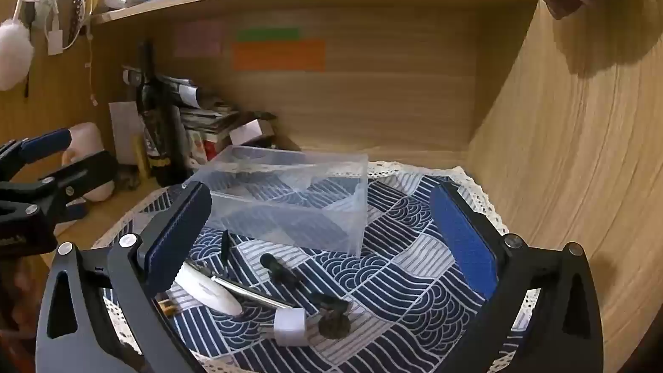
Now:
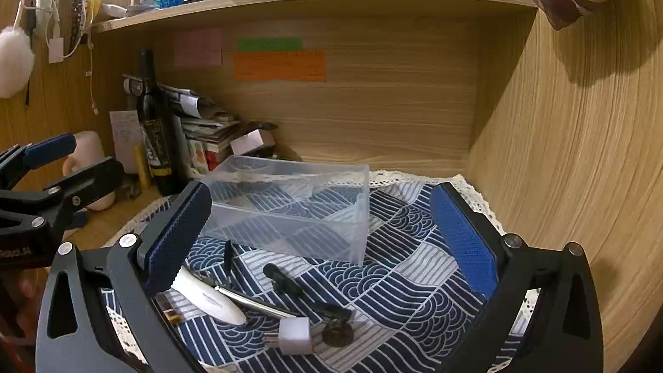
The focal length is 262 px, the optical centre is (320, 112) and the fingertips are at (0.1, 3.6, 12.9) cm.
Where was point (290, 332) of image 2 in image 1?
[286, 323]
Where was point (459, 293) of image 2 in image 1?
[457, 286]
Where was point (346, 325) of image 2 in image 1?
[343, 316]
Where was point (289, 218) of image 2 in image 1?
[287, 207]
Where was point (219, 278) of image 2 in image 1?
[216, 268]
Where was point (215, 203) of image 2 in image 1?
[213, 193]
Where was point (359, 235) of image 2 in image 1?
[357, 226]
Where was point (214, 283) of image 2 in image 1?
[211, 273]
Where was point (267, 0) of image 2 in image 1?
out of view
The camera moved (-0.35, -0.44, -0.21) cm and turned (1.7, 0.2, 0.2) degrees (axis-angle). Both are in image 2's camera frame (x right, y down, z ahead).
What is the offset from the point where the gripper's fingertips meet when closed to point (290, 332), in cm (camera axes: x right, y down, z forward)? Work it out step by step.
Same point in image 1: (286, 323)
Lens distortion: too large to triangulate
Estimated depth ~ 17.5 cm
Right of the camera ~ -2.8 cm
Down from the camera ~ 20.0 cm
From the fingertips = (right, down, depth) - fingertips = (-2.8, 20.0, 17.5) - (0.1, 3.6, 12.9) = (-2.9, 16.4, 4.6) cm
If I closed now, would that point be between the fingertips? no
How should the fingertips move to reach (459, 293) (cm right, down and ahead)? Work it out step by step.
Same point in image 1: (457, 286)
Lens distortion: too large to triangulate
Estimated depth ~ 21.9 cm
Right of the camera ~ 16.3 cm
Down from the camera ~ 21.1 cm
From the fingertips = (right, down, depth) - fingertips = (16.3, 21.1, 21.9) - (0.1, 3.6, 12.9) = (16.2, 17.5, 9.0) cm
If I closed now, would that point be between the fingertips? no
